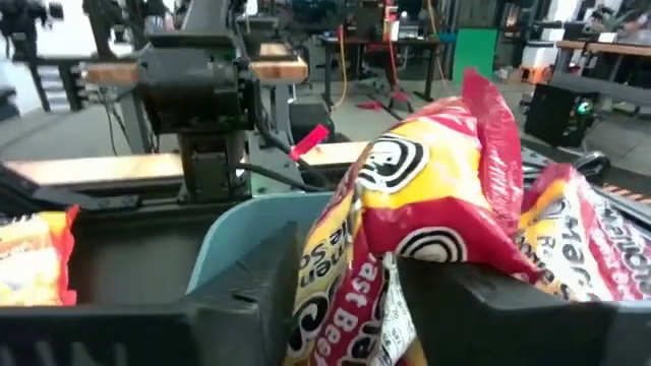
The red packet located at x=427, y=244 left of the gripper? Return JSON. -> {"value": false}
